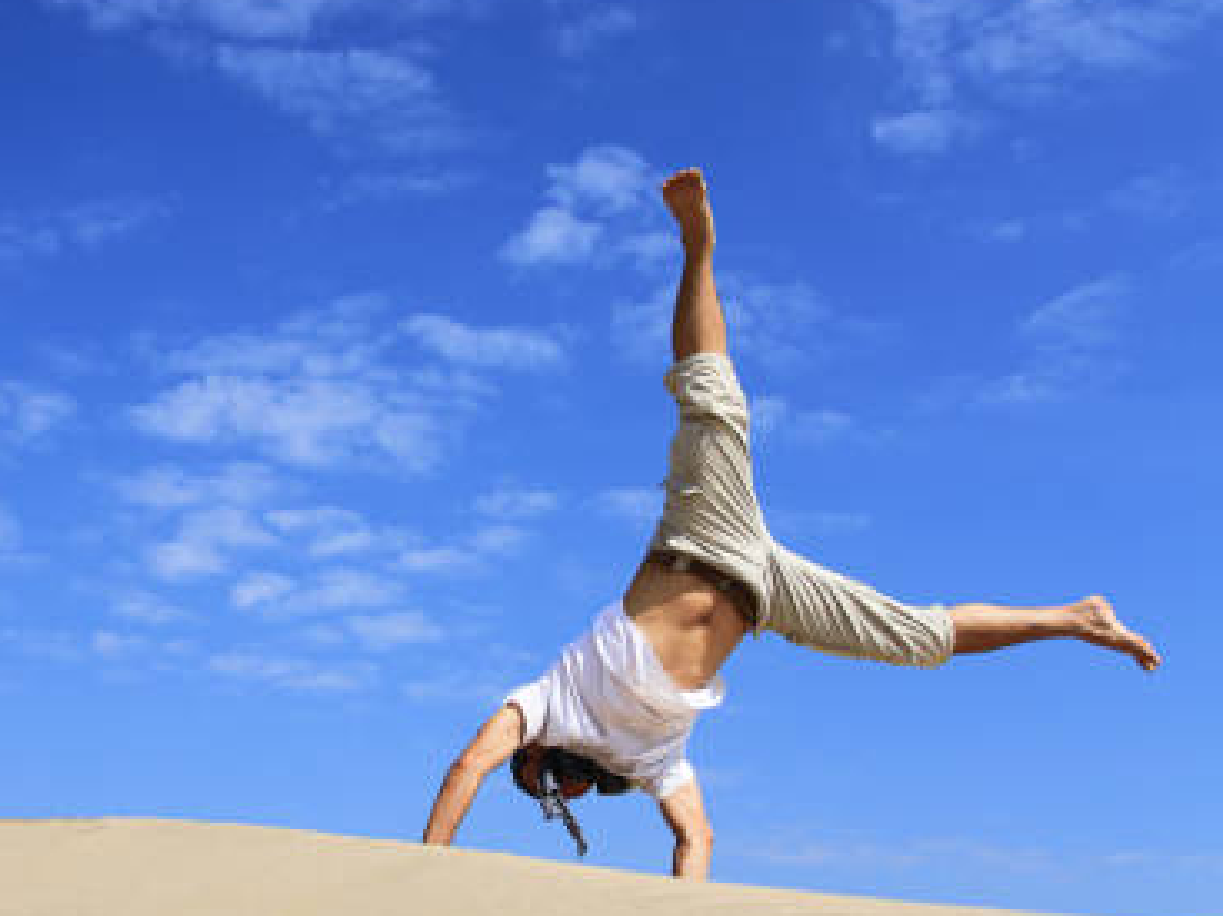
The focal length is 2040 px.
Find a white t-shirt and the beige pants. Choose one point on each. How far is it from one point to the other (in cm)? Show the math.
White t-shirt: pixel (618, 704), depth ≈ 457.4 cm
Beige pants: pixel (761, 557), depth ≈ 450.2 cm
Difference across the image ≈ 45.3 cm
Depth difference = 457.4 − 450.2 = 7.2 cm
Total distance = √(difference across the image² + depth difference²) = √(45.3² + 7.2²) = 45.9 cm
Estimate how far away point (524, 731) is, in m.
4.56
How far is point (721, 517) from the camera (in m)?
4.47
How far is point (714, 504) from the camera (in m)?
4.45
